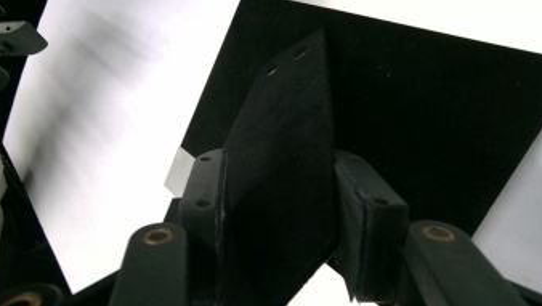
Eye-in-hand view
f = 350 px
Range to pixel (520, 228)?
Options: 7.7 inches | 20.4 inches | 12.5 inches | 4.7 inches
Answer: 4.7 inches
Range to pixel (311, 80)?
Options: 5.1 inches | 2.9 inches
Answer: 5.1 inches
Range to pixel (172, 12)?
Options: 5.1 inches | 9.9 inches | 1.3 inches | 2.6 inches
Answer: 9.9 inches
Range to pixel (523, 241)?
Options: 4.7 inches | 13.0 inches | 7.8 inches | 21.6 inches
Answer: 4.7 inches
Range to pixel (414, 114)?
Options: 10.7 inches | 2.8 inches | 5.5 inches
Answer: 5.5 inches
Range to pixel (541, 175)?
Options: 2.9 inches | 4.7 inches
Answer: 4.7 inches
